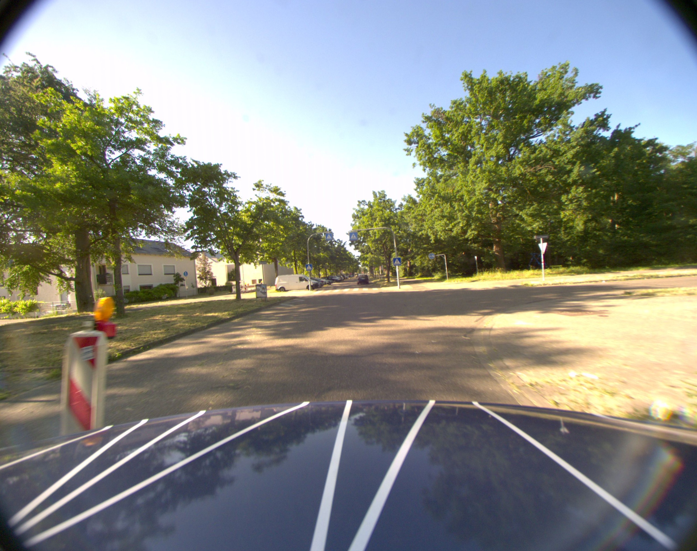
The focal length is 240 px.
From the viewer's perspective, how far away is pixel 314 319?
9438mm

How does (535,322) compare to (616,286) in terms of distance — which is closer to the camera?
(535,322)

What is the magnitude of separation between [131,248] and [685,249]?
47155mm

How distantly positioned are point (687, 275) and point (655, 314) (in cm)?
1510

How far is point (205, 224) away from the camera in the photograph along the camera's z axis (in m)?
14.1

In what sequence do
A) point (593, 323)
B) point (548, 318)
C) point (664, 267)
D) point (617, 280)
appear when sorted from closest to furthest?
point (593, 323), point (548, 318), point (617, 280), point (664, 267)

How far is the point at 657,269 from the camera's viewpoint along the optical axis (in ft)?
62.8

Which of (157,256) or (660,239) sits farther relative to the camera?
(157,256)

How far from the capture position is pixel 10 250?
15.7m

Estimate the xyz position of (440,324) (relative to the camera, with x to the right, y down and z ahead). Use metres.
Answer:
(2.76, 1.42, 7.46)

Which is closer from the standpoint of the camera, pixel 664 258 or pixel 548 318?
pixel 548 318

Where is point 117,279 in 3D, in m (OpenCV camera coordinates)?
(-11.42, 0.06, 12.01)

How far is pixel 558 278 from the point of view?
750 inches

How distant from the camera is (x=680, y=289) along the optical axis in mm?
10756

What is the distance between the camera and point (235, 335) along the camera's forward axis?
25.0 feet

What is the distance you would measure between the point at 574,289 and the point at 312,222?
27.9 m

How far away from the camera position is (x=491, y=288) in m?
17.3

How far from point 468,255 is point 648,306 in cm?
2565

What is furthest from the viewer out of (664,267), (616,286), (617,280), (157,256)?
(157,256)

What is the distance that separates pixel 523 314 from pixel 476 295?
19.7 ft

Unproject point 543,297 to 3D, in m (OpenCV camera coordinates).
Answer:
(8.97, 0.88, 11.33)

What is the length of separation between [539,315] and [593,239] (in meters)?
34.6

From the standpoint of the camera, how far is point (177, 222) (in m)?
19.4
